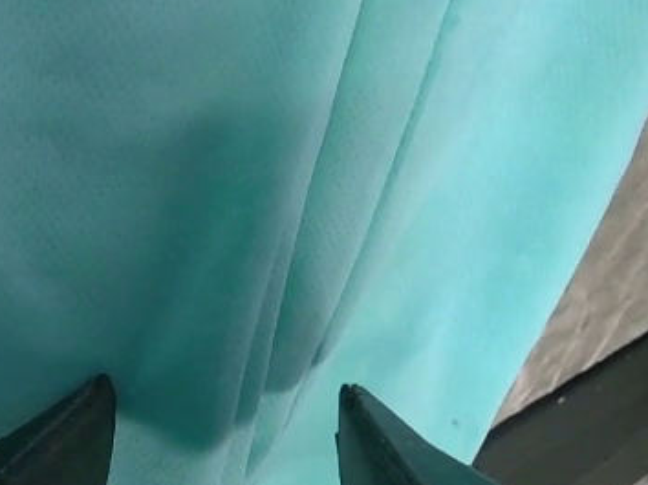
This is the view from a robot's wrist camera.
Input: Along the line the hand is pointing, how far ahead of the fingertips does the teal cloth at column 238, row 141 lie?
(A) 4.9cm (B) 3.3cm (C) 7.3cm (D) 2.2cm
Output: (B)
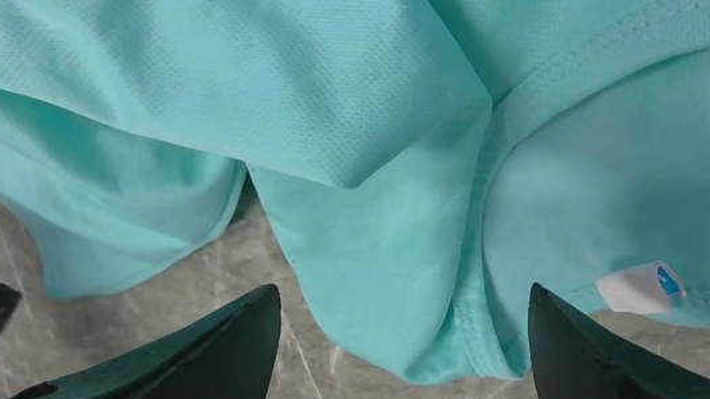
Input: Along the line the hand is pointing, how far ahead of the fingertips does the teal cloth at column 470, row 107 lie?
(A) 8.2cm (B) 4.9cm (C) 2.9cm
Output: (B)
